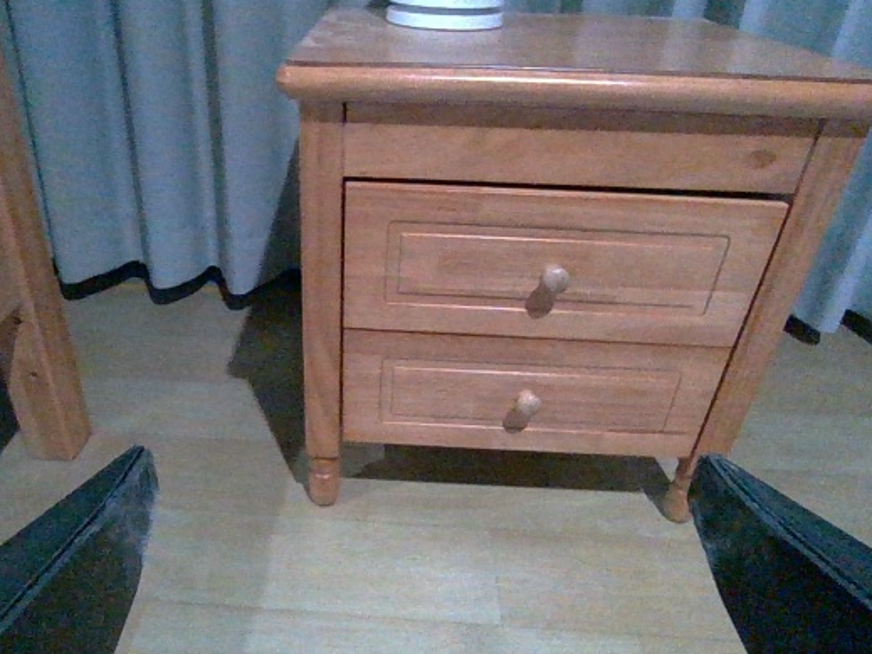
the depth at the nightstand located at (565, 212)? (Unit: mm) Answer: 548
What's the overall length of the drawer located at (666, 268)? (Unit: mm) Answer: 352
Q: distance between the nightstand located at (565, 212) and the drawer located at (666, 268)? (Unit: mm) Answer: 103
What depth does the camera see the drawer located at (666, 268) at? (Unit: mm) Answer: 565
